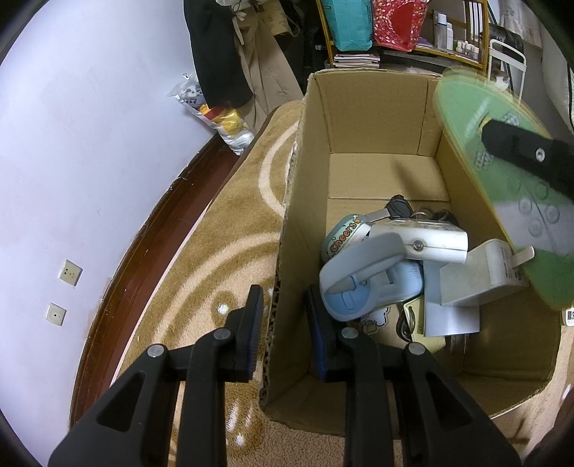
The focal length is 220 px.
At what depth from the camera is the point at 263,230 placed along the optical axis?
24.2cm

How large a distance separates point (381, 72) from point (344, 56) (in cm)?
78.1

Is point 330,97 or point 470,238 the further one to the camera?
point 330,97

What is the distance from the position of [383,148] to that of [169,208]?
989 mm

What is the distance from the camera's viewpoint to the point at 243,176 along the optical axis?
12.31 inches

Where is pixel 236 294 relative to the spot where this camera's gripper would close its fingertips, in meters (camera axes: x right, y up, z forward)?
(-0.046, -0.023, 0.080)

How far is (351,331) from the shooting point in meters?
0.077

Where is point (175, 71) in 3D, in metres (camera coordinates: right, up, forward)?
(-0.477, 0.718, 0.692)

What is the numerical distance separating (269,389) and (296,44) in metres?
1.106

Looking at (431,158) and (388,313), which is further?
(431,158)

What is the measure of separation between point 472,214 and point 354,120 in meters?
0.149

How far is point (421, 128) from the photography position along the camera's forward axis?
18.6 centimetres

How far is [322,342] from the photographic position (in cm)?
7.3

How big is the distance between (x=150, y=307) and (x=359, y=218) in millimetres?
256

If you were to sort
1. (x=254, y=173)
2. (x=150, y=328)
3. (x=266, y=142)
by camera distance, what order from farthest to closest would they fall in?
(x=266, y=142)
(x=254, y=173)
(x=150, y=328)

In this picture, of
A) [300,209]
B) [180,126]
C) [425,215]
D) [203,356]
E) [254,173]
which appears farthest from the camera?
[180,126]

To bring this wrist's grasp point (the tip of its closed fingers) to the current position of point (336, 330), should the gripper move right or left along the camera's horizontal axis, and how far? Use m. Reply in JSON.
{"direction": "right", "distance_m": 0.021}

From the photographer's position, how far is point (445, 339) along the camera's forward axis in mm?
127

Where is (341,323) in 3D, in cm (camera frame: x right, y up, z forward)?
(2.4, -3.6, 8.4)

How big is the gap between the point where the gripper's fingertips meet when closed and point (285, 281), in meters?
0.043

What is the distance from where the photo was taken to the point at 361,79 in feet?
0.520

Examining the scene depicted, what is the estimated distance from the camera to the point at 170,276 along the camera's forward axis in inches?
9.69

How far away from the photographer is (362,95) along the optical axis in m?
0.173

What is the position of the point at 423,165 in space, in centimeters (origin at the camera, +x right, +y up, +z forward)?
(16.3, 8.1, 21.3)

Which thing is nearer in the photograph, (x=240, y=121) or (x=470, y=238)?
(x=470, y=238)

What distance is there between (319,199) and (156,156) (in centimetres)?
92.6

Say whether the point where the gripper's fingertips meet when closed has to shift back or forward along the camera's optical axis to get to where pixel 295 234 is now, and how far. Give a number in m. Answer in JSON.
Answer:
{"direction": "back", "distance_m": 0.023}
